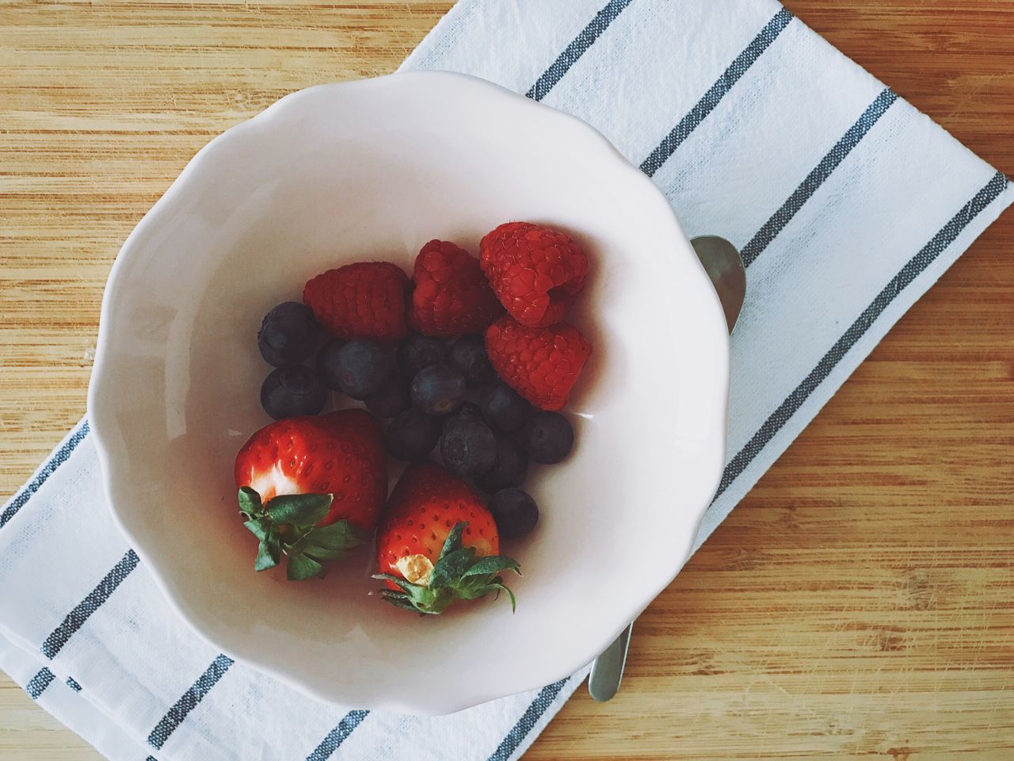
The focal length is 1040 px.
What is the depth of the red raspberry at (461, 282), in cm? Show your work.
Endpoints: (450, 241), (450, 338)
Physical size ≈ 2.4 cm
Size in the image = 338 - 241 = 97 px
Distance = focal length × physical size / size in the image = 1040 × 2.4 / 97 = 25.7 cm
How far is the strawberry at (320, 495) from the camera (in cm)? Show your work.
Endpoints: (310, 416), (310, 578)
Physical size ≈ 3.8 cm
Size in the image = 578 - 416 = 162 px
Distance = focal length × physical size / size in the image = 1040 × 3.8 / 162 = 24.4 cm
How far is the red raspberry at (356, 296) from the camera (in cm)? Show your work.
Endpoints: (303, 301), (407, 301)
Physical size ≈ 2.6 cm
Size in the image = 407 - 303 = 104 px
Distance = focal length × physical size / size in the image = 1040 × 2.6 / 104 = 26.0 cm
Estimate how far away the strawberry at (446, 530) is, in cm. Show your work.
Endpoints: (432, 463), (432, 615)
Physical size ≈ 3.5 cm
Size in the image = 615 - 463 = 152 px
Distance = focal length × physical size / size in the image = 1040 × 3.5 / 152 = 23.9 cm
